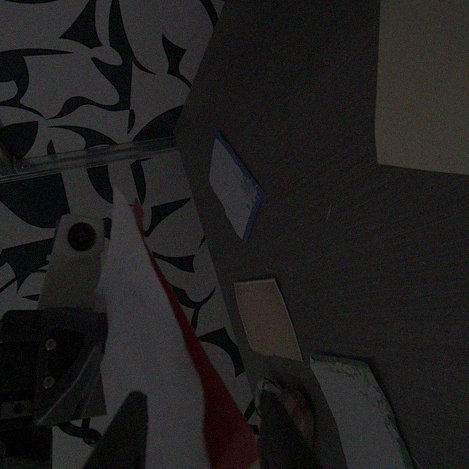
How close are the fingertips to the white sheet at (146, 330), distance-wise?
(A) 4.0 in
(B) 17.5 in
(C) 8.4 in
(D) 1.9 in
D
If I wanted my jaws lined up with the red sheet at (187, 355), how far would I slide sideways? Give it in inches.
0.3 in left
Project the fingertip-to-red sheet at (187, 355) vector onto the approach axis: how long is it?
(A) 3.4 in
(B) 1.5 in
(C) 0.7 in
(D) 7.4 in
C
